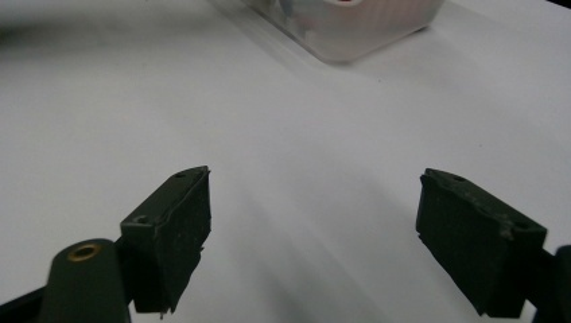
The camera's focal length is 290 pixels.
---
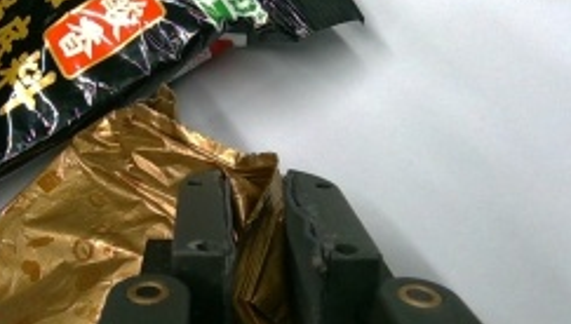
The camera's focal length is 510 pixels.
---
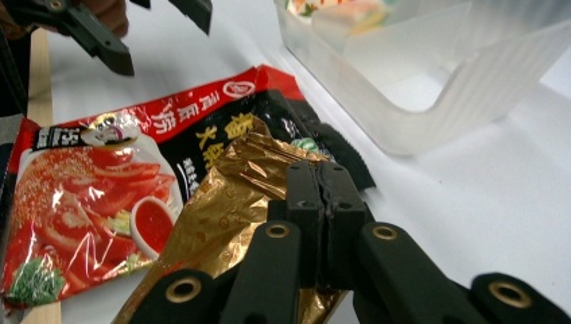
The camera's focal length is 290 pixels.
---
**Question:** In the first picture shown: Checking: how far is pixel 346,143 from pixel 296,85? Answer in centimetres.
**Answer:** 6.3 centimetres or so.

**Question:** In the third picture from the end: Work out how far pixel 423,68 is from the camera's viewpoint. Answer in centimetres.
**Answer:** I'd estimate 23.2 centimetres.

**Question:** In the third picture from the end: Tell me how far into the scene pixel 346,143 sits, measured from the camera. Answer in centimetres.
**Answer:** 18.2 centimetres.

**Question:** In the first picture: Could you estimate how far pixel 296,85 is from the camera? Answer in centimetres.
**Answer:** Looks like 21.5 centimetres.

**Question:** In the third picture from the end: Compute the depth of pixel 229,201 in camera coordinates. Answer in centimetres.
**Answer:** Looks like 15.6 centimetres.

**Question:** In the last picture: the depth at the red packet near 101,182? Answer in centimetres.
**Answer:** Roughly 19.0 centimetres.

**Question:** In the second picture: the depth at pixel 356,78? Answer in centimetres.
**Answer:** The depth is 15.7 centimetres.

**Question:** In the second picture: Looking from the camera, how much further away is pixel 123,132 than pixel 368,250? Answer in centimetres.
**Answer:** Something like 3.1 centimetres.

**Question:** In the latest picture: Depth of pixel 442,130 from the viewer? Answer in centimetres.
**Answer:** Roughly 20.9 centimetres.

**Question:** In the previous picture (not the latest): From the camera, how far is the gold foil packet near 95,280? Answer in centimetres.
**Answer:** Roughly 9.0 centimetres.

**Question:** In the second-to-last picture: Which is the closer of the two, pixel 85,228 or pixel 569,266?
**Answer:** Pixel 85,228, I think.

